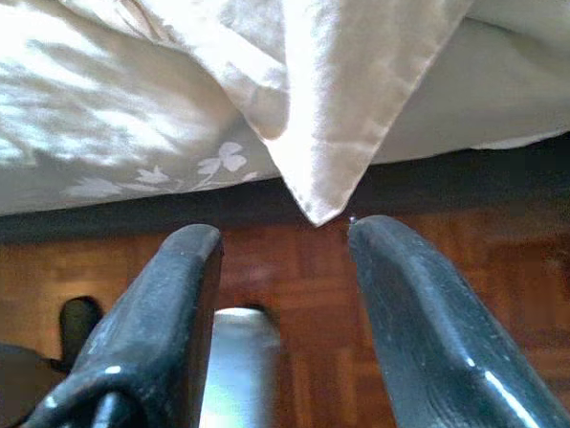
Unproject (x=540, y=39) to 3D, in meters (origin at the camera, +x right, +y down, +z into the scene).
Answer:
(0.150, -0.102, 0.224)

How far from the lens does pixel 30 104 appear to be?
24.4cm

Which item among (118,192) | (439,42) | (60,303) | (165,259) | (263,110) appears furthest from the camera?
(60,303)

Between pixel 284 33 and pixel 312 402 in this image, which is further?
pixel 312 402

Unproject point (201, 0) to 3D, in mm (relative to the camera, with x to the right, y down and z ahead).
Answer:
(-44, -111, 196)

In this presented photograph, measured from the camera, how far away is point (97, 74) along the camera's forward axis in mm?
236

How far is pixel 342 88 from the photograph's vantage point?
184 millimetres

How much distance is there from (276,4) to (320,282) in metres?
0.549

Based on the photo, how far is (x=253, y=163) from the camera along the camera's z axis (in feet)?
1.036

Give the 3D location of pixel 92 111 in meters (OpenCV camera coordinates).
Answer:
(-0.129, -0.068, 0.251)

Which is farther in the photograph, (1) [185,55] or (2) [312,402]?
(2) [312,402]

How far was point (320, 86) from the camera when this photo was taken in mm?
184

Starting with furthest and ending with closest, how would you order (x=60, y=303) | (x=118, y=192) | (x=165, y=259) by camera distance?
(x=60, y=303) > (x=118, y=192) > (x=165, y=259)

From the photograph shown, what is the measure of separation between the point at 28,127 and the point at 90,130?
0.135ft

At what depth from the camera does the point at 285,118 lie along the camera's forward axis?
0.219 meters

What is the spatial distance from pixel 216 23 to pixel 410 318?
0.187 metres

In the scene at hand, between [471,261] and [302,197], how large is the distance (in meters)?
0.596

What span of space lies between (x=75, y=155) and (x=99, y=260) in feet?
1.438

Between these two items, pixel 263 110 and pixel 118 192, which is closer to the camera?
pixel 263 110

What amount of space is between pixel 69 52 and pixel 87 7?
0.030 m

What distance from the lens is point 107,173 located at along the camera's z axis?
30.8cm

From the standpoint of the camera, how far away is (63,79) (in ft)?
0.775

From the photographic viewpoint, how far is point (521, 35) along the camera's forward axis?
0.735 feet
